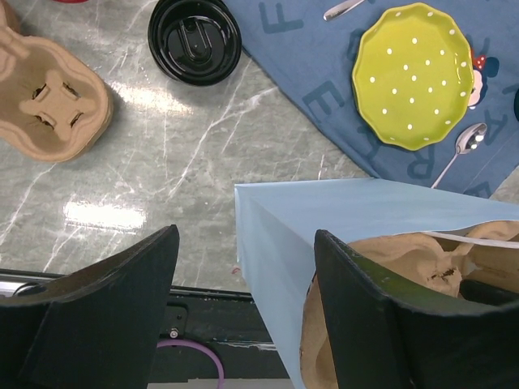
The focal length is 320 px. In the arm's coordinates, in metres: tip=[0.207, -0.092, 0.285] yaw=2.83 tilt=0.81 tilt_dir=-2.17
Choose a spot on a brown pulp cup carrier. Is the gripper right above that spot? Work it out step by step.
Brown pulp cup carrier: at (57, 109)
Going straight down, the gripper lands at: (196, 186)
Gap right in the image ≈ -0.151 m
Gap up in the image ≈ 0.088 m
Image right, in the arm's axes = (cos(yaw), sin(yaw)) = (cos(2.83), sin(2.83)) = (-0.952, 0.307)
Image up, in the arm's axes = (-sin(yaw), cos(yaw)) = (-0.307, -0.952)
Move = gap right * image right + gap up * image up = -0.151 * (-0.952, 0.307) + 0.088 * (-0.307, -0.952) = (0.117, -0.130) m
Target = tip + move = (0.207, -0.092) + (0.117, -0.130) = (0.324, -0.222) m
Length of the move = sqrt(0.117^2 + (-0.130)^2) = 0.175 m
Lined up (within 0.02 m)? 0.175 >= 0.02, so no
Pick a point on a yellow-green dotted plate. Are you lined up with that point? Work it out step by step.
Yellow-green dotted plate: at (413, 76)
Going straight down, the gripper lands at: (196, 186)
Gap right in the image ≈ 0.309 m
Gap up in the image ≈ 0.157 m
Image right, in the arm's axes = (cos(yaw), sin(yaw)) = (cos(2.83), sin(2.83)) = (-0.952, 0.307)
Image up, in the arm's axes = (-sin(yaw), cos(yaw)) = (-0.307, -0.952)
Move = gap right * image right + gap up * image up = 0.309 * (-0.952, 0.307) + 0.157 * (-0.307, -0.952) = (-0.342, -0.055) m
Target = tip + move = (0.207, -0.092) + (-0.342, -0.055) = (-0.135, -0.147) m
Length of the move = sqrt((-0.342)^2 + (-0.055)^2) = 0.346 m
Lined up (within 0.02 m)? 0.346 >= 0.02, so no
